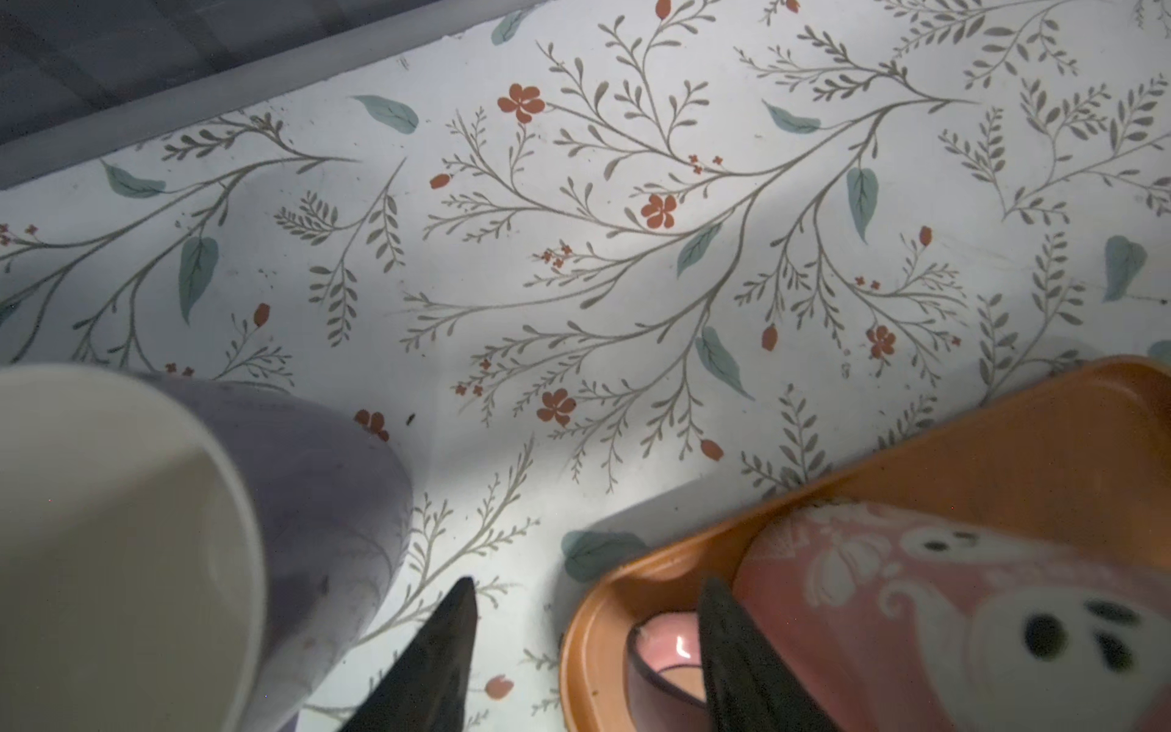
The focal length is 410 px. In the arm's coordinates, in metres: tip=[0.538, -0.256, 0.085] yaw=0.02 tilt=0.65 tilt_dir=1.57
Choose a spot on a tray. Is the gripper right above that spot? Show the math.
Tray: pixel (1051, 466)
Going straight down, the gripper lands at: (579, 542)
Gap right in the image: about 0.190 m
Gap up in the image: about 0.026 m
Image right, in the arm's axes = (cos(yaw), sin(yaw)) = (cos(0.02), sin(0.02)) = (1.000, 0.020)
Image up, in the arm's axes = (-sin(yaw), cos(yaw)) = (-0.020, 1.000)
Move = gap right * image right + gap up * image up = 0.190 * (1.000, 0.020) + 0.026 * (-0.020, 1.000) = (0.189, 0.030) m
Target = tip + move = (0.538, -0.256) + (0.189, 0.030) = (0.727, -0.226) m
Length of the move = sqrt(0.189^2 + 0.030^2) = 0.191 m
Lined up (within 0.02 m)? 0.191 >= 0.02, so no
